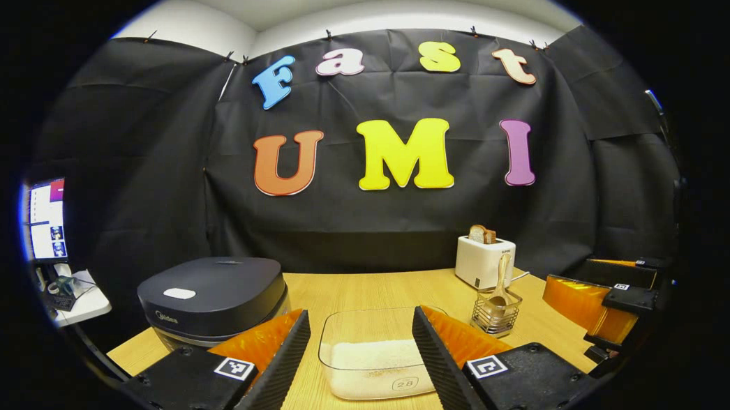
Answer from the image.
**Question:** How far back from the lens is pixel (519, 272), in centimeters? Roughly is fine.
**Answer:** ~62 cm.

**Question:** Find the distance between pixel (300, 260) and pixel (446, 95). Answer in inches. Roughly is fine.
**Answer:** ~36 in.

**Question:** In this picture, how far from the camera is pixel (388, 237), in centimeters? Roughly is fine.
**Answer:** ~77 cm.

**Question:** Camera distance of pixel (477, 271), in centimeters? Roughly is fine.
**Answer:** ~55 cm.

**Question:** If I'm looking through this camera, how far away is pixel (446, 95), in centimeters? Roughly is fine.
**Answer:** ~71 cm.

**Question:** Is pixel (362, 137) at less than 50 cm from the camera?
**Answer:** No.

